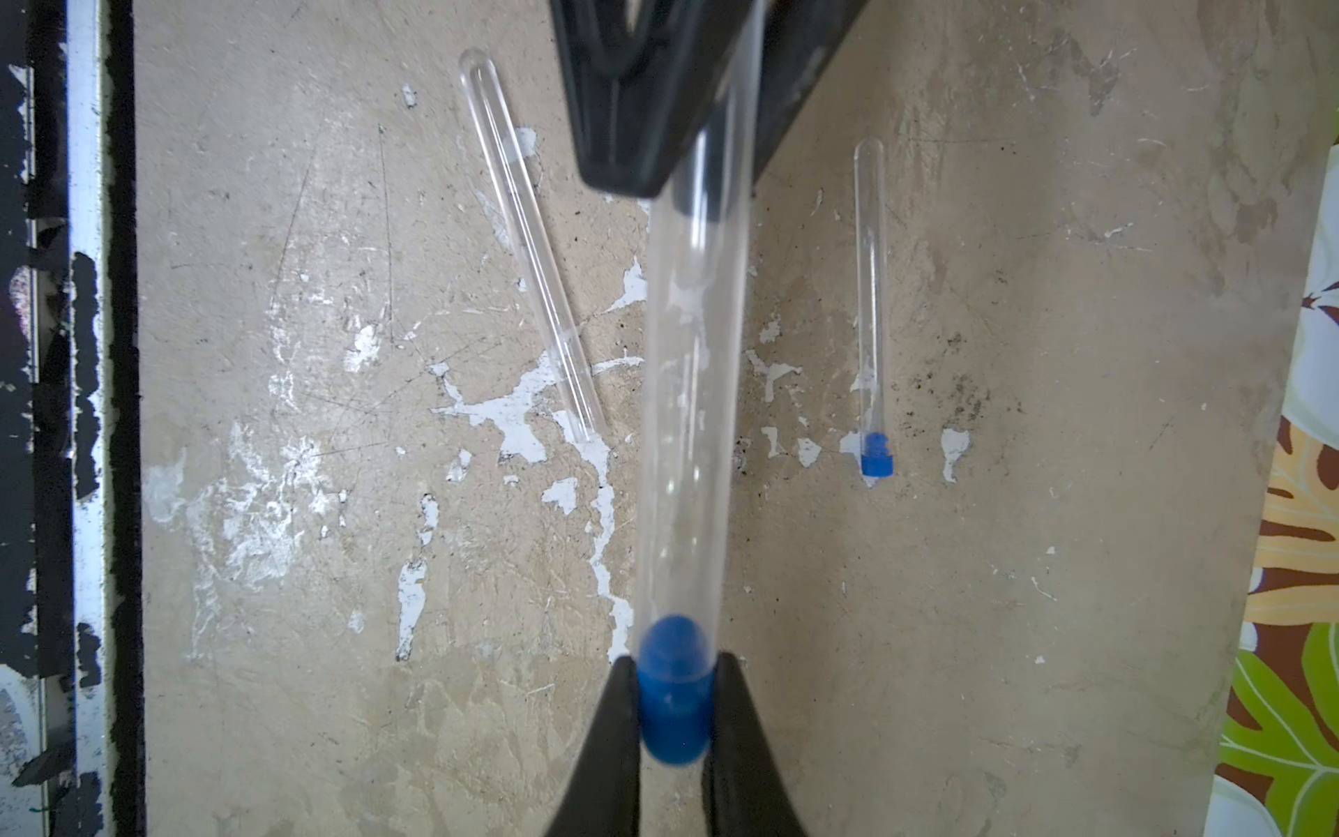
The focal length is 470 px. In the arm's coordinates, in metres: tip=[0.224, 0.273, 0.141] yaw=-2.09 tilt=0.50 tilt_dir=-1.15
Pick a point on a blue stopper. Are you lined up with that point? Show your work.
Blue stopper: at (676, 655)
Where the gripper would land: (669, 684)
Gap right in the picture ≈ -0.003 m
Gap up in the picture ≈ 0.014 m
Picture right, in the arm's axes = (cos(yaw), sin(yaw)) = (cos(-2.09), sin(-2.09)) = (-0.496, -0.868)
Picture up, in the arm's axes = (-sin(yaw), cos(yaw)) = (0.868, -0.496)
Move = gap right * picture right + gap up * picture up = -0.003 * (-0.496, -0.868) + 0.014 * (0.868, -0.496) = (0.014, -0.004) m
Goal = tip + move = (0.224, 0.273) + (0.014, -0.004) = (0.238, 0.269) m
Length of the move = sqrt(0.014^2 + (-0.004)^2) = 0.015 m
Lined up (within 0.02 m)? 0.015 < 0.02, so yes
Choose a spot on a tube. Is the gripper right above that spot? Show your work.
Tube: at (513, 190)
Where the gripper would land: (669, 684)
Gap right in the picture ≈ -0.030 m
Gap up in the picture ≈ 0.131 m
Picture right, in the arm's axes = (cos(yaw), sin(yaw)) = (cos(-2.09), sin(-2.09)) = (-0.496, -0.868)
Picture up, in the arm's axes = (-sin(yaw), cos(yaw)) = (0.868, -0.496)
Move = gap right * picture right + gap up * picture up = -0.030 * (-0.496, -0.868) + 0.131 * (0.868, -0.496) = (0.129, -0.039) m
Goal = tip + move = (0.224, 0.273) + (0.129, -0.039) = (0.353, 0.234) m
Length of the move = sqrt(0.129^2 + (-0.039)^2) = 0.135 m
Lined up (within 0.02 m)? 0.135 >= 0.02, so no
